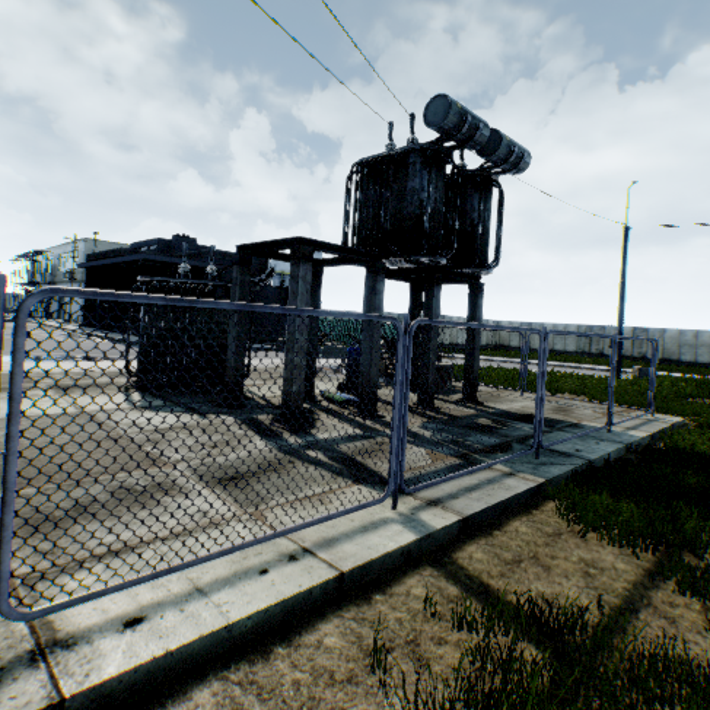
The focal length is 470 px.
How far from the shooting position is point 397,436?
5.36 metres

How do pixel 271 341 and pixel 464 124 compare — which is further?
pixel 271 341

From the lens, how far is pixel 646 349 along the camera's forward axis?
145 feet

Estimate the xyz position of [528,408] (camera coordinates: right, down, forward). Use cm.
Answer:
(482, 143, 1333)

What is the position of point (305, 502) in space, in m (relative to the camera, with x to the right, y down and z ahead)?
(-0.57, 1.65, 5.46)

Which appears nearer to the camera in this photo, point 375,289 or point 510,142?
point 375,289

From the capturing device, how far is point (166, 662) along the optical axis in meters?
2.98

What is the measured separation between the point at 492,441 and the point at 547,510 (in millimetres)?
2907

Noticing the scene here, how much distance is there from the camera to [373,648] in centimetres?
310

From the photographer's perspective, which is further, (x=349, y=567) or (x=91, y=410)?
(x=91, y=410)

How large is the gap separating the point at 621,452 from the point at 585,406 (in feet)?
17.9

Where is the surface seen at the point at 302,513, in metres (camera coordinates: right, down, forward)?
(-0.57, 1.67, 5.13)

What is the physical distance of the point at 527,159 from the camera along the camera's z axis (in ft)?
42.9

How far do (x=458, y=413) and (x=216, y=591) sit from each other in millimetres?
8999

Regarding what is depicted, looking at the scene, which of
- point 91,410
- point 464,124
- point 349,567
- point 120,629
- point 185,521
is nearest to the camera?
point 120,629

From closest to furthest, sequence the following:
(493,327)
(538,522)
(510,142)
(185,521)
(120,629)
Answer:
(120,629)
(185,521)
(538,522)
(493,327)
(510,142)

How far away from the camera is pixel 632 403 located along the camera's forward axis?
1505 cm

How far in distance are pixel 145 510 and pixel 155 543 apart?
748 mm

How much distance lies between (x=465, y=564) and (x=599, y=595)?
3.76ft

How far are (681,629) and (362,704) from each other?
2742 mm

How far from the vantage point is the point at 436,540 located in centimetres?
503

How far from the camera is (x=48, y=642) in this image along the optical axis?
2.96 metres

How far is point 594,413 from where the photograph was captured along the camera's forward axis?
13.4 meters
